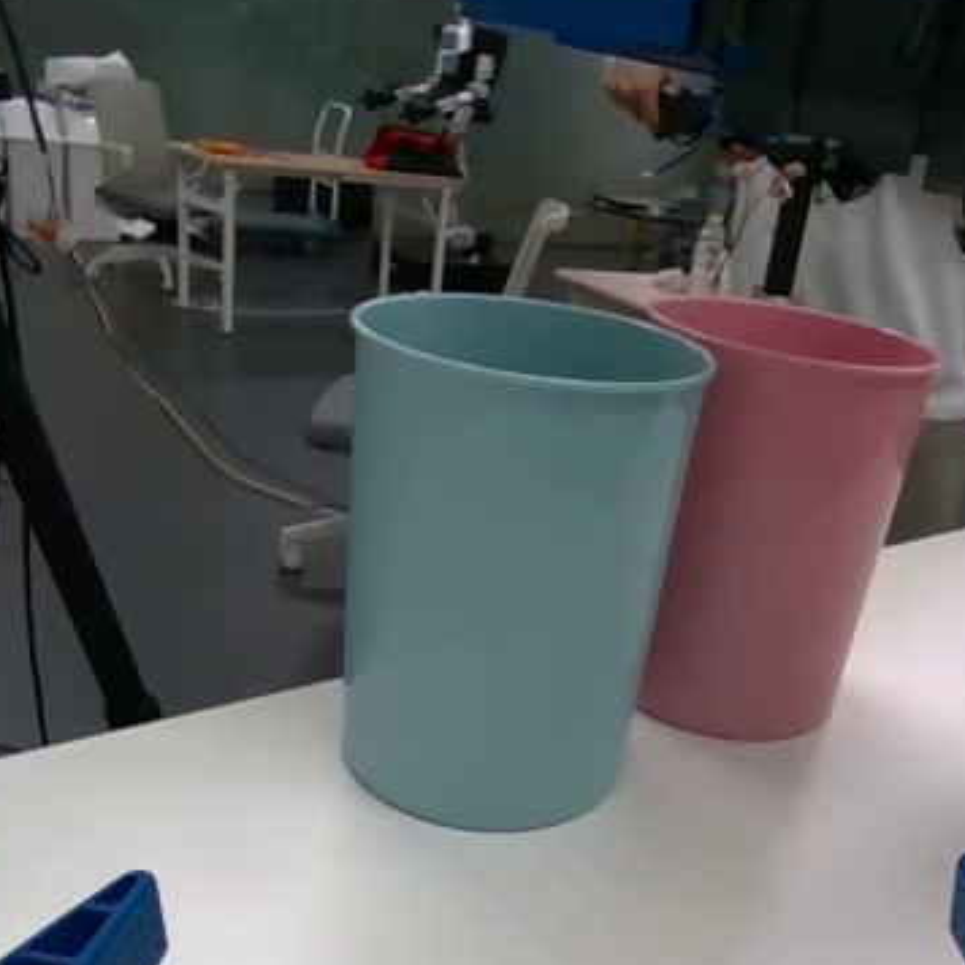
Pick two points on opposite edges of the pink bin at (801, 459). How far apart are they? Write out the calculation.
Real size: about 23.4 cm
Edge pixels: (785, 739), (794, 311)
Size in pixels = sqrt((794 - 785)^2 + (739 - 311)^2) = 428 px
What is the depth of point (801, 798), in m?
0.518
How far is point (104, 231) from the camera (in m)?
4.262
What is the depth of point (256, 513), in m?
2.730
